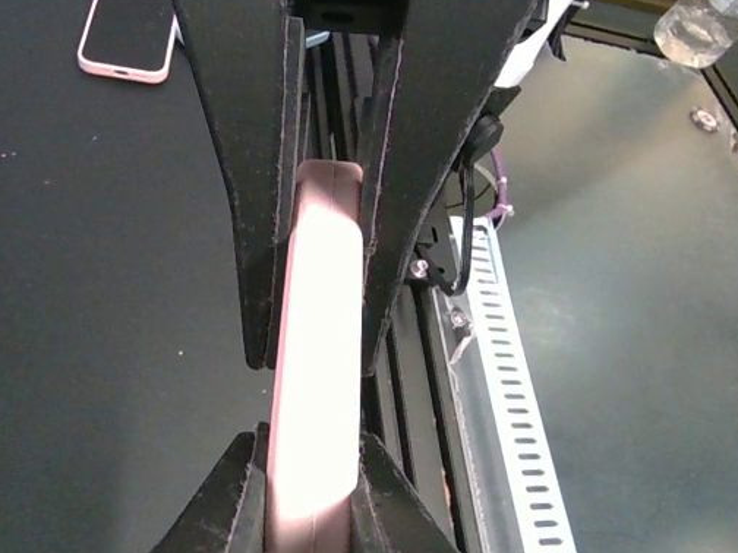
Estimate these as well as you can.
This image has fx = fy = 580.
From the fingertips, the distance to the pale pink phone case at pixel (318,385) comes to 0.020 m.
